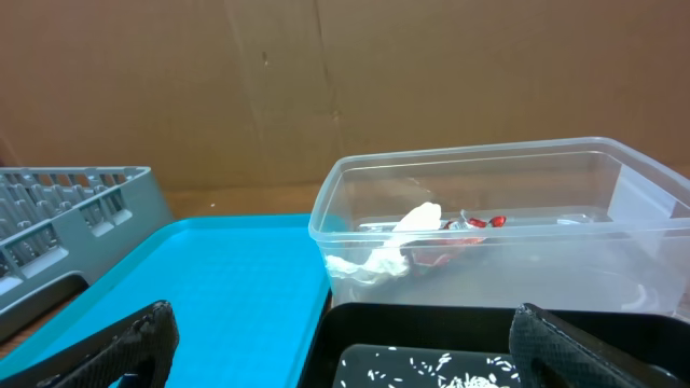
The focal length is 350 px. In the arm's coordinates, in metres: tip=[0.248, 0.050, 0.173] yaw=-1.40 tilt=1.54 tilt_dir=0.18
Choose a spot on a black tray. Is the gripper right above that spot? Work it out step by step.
Black tray: at (466, 329)
Where the gripper would land: below the image
Gap right in the image ≈ 0.076 m
Gap up in the image ≈ 0.135 m
Image right, in the arm's axes = (cos(yaw), sin(yaw)) = (cos(-1.40), sin(-1.40)) = (0.170, -0.985)
Image up, in the arm's axes = (-sin(yaw), cos(yaw)) = (0.985, 0.170)
Move = gap right · image right + gap up · image up = 0.076 · (0.170, -0.985) + 0.135 · (0.985, 0.170) = (0.146, -0.052) m
Goal = tip + move = (0.248, 0.050) + (0.146, -0.052) = (0.394, -0.002) m
Distance to move = √(0.146² + (-0.052)²) = 0.155 m
Lined up (within 0.02 m)? 0.155 ≥ 0.02, so no
